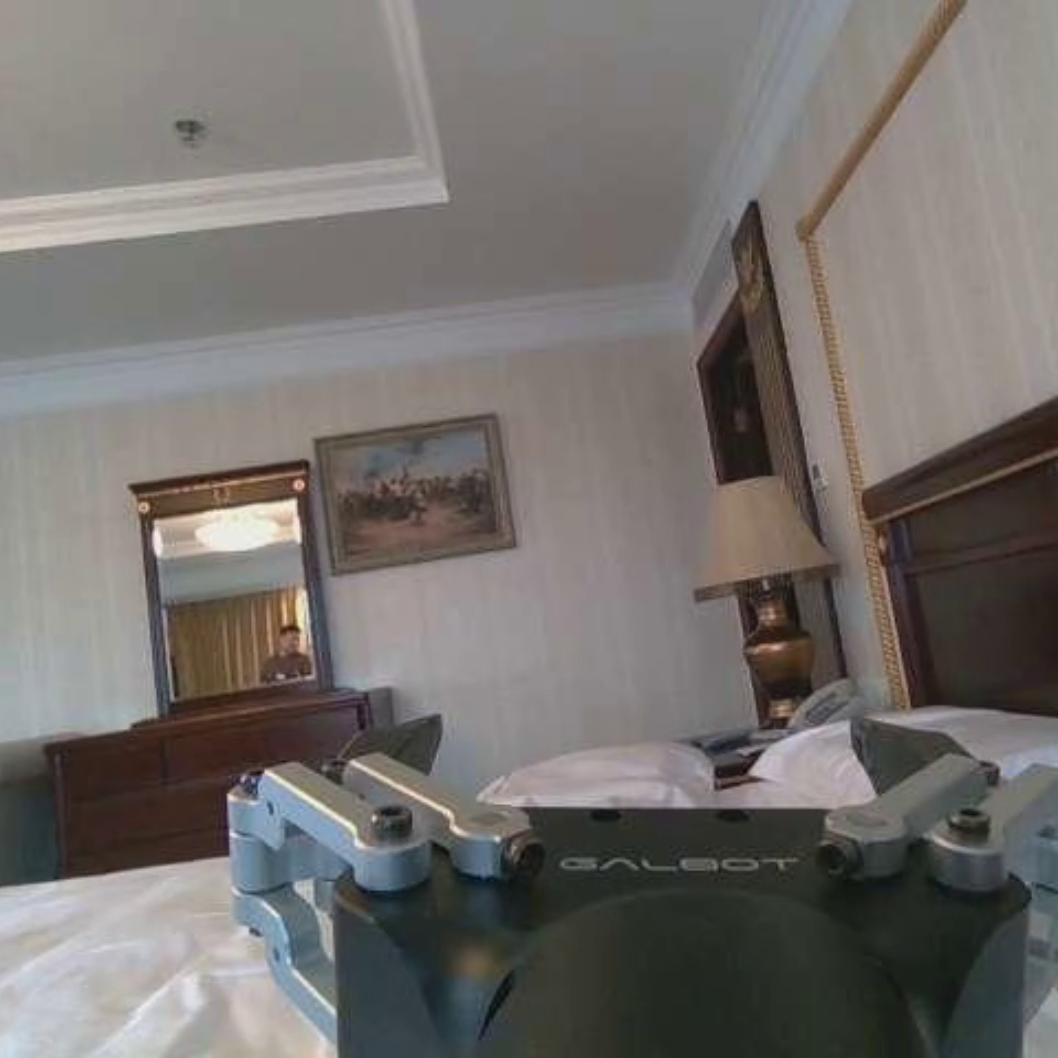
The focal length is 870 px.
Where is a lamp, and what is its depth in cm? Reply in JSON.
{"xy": [761, 545], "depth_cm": 231.5}
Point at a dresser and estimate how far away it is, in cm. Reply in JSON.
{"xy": [139, 792], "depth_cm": 293.1}
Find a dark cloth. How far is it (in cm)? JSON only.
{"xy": [281, 666], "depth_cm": 342.0}
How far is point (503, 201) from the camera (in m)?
2.892
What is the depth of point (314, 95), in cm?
237.0
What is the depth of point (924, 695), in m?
1.880
